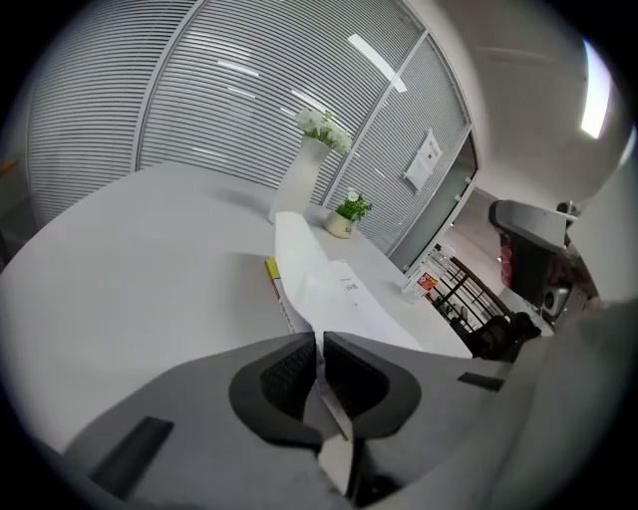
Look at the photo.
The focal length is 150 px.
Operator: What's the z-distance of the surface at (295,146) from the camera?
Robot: 69.6 cm
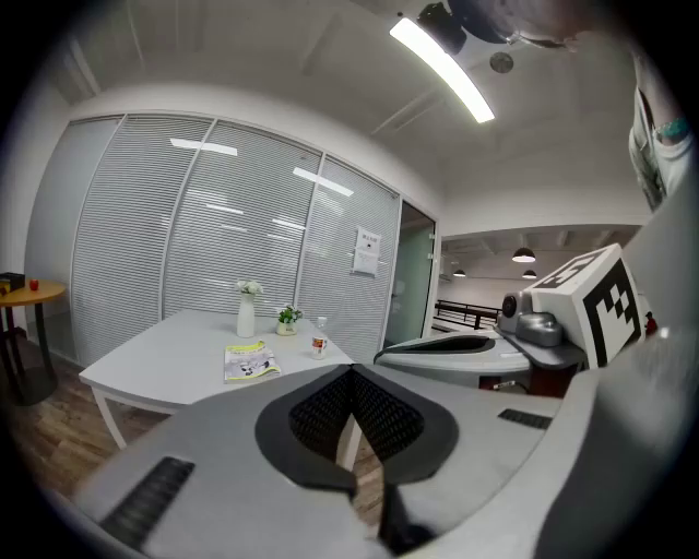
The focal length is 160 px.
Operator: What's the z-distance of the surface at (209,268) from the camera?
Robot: 105.1 cm
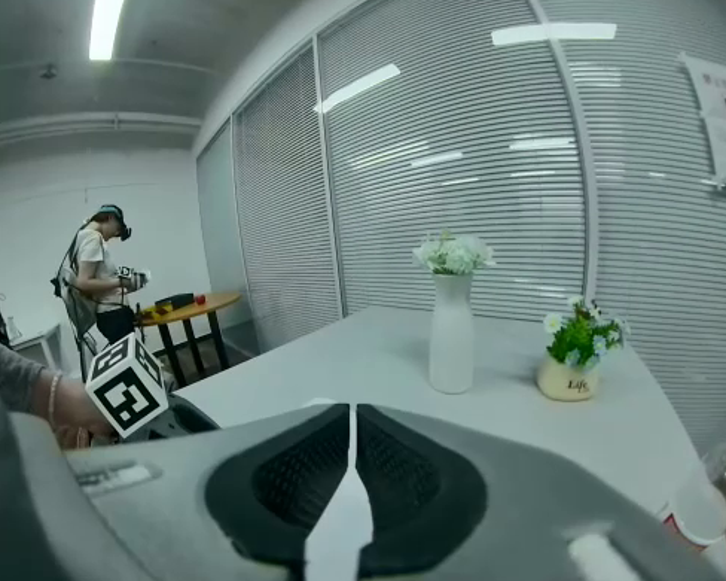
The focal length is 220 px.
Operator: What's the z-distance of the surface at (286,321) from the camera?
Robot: 164.9 cm
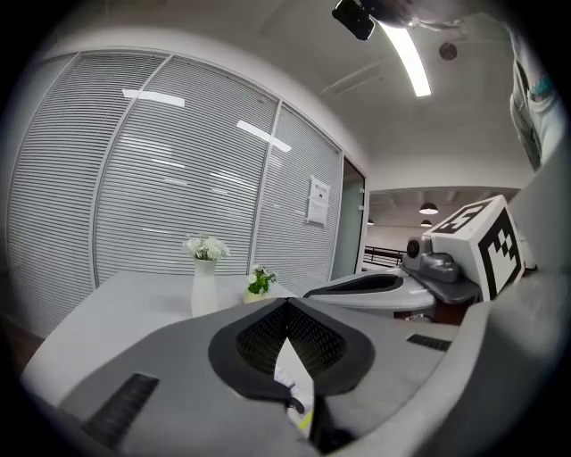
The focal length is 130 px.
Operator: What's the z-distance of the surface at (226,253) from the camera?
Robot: 42.4 cm
